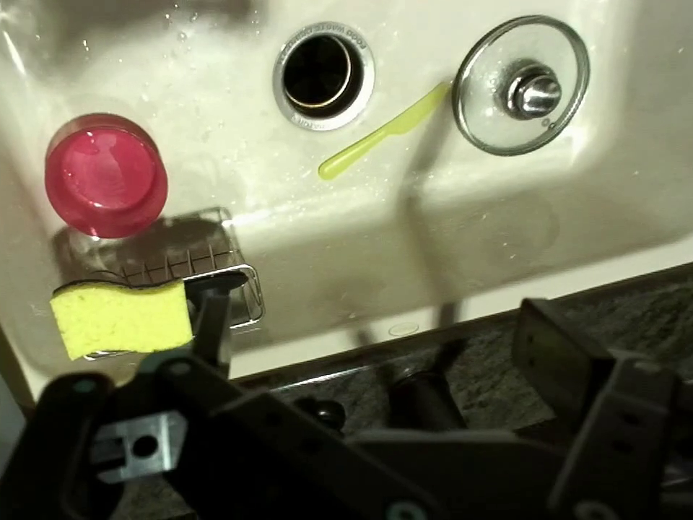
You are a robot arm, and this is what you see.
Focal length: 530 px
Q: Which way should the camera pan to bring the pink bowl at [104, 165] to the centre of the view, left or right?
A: left
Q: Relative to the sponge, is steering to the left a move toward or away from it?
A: toward
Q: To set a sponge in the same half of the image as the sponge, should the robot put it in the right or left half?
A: left
